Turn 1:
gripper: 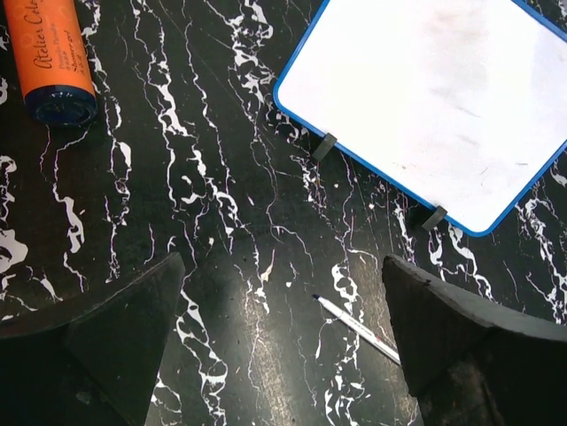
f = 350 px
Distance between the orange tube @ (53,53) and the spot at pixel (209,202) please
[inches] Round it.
7
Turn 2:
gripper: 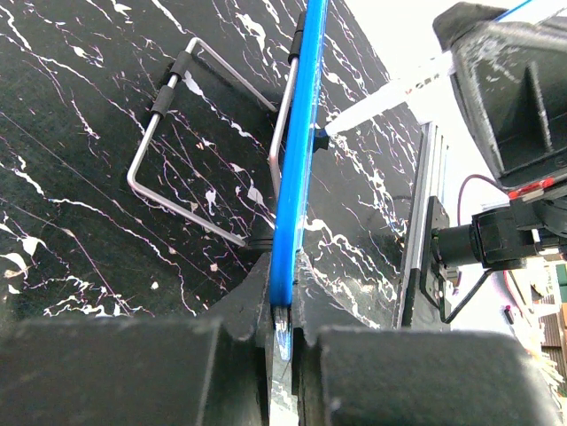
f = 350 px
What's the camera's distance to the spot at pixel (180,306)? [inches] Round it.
9
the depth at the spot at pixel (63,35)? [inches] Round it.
9
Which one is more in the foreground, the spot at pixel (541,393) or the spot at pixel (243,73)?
spot at pixel (541,393)
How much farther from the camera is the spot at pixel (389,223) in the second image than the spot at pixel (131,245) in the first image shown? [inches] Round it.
6
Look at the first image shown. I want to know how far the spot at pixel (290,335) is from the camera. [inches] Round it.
14
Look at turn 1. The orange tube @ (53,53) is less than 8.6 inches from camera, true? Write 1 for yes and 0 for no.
0
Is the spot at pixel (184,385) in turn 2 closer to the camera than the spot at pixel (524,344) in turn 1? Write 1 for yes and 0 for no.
1
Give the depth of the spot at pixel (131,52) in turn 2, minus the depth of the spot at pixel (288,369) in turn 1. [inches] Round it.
-3
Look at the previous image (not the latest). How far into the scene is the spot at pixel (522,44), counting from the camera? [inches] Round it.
13
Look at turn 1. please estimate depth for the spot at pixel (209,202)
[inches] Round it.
14
